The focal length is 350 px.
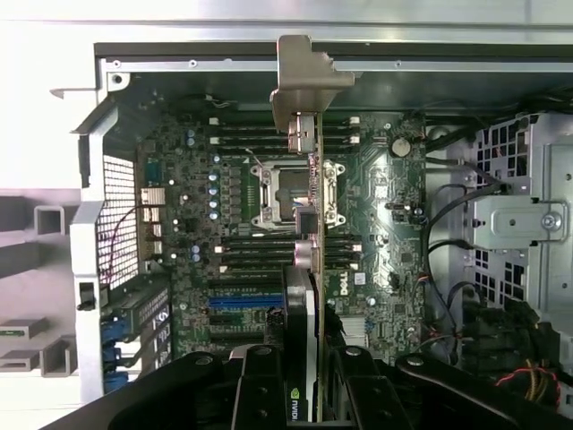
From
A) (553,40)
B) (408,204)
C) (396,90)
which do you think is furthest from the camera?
(408,204)

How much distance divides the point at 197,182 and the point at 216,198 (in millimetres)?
27

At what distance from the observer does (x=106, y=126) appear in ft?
0.81

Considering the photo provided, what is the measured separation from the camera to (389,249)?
39.5cm

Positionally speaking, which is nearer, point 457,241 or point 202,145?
point 202,145

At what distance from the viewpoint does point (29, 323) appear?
1.251ft

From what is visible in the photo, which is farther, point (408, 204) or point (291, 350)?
point (408, 204)

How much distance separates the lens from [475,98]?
1.126 feet

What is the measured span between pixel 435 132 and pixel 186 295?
338 millimetres

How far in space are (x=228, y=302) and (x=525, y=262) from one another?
0.980 feet

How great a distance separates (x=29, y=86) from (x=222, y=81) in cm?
27.2

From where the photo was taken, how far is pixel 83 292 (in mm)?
237

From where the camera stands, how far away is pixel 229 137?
0.38 meters

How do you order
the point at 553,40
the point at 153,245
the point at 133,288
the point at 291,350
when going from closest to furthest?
the point at 291,350
the point at 553,40
the point at 133,288
the point at 153,245

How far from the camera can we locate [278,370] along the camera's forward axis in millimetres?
94

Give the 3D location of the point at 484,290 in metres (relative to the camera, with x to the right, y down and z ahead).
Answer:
(0.222, 0.080, 0.390)

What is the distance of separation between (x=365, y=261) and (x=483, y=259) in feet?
0.43

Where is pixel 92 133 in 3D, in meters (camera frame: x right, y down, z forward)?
(-0.135, -0.060, 0.245)

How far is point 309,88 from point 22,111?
16.36 inches

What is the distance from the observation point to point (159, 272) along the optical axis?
382 mm

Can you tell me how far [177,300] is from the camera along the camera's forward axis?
0.39 m

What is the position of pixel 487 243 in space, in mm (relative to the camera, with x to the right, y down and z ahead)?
(182, 22, 316)

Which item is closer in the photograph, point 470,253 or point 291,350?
point 291,350
